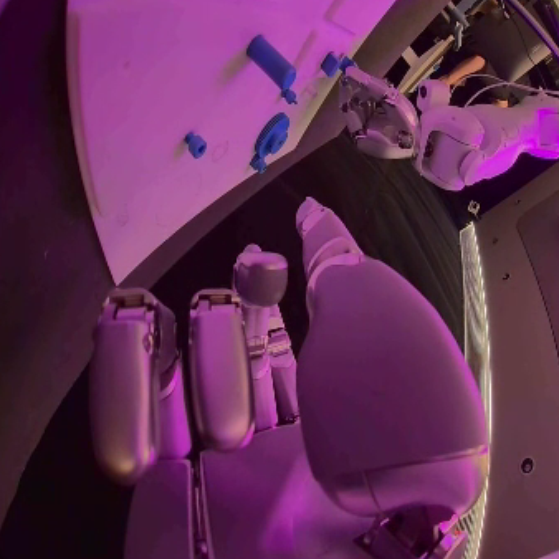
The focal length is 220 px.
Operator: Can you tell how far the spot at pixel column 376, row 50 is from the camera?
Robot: 0.33 m
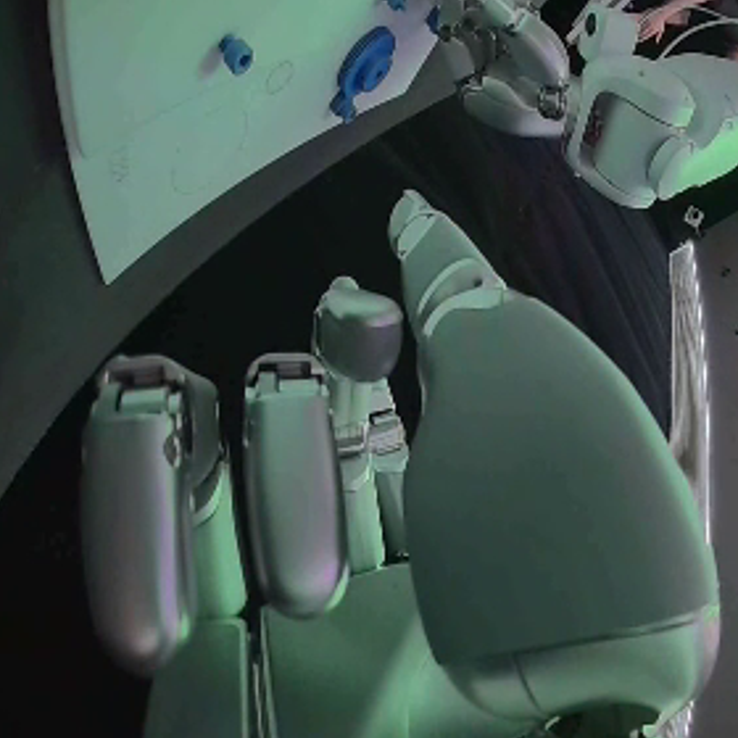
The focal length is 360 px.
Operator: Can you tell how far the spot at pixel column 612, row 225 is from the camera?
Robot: 1.51 m
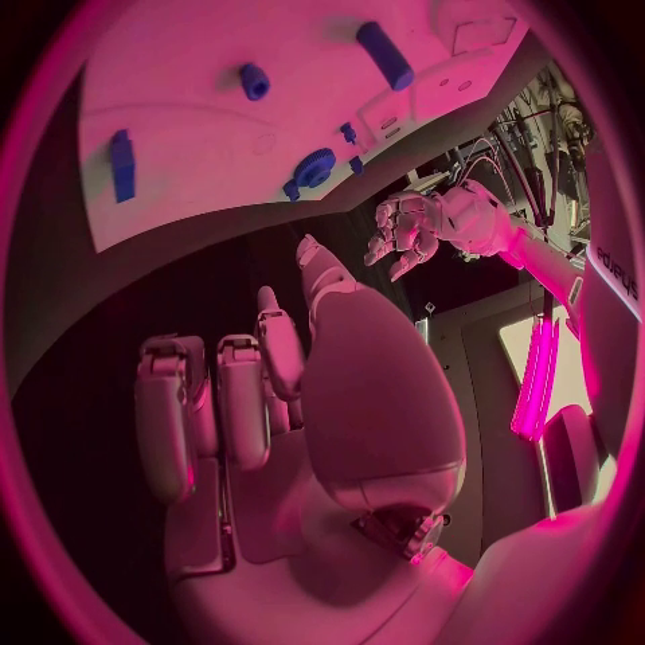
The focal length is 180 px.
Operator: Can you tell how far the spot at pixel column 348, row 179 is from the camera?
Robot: 0.35 m
